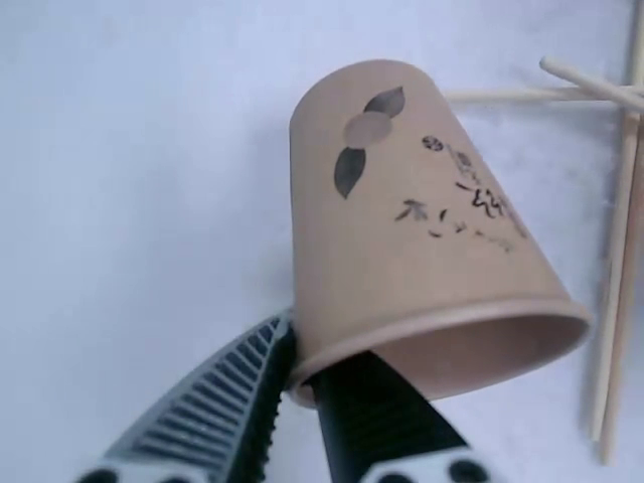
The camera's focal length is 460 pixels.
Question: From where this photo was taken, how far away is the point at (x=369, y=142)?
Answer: 128 mm

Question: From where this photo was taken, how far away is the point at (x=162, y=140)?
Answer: 230 mm

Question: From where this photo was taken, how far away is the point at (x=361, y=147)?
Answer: 128 mm

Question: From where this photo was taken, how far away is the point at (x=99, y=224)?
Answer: 243 mm

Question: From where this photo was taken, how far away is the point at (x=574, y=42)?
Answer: 179 mm

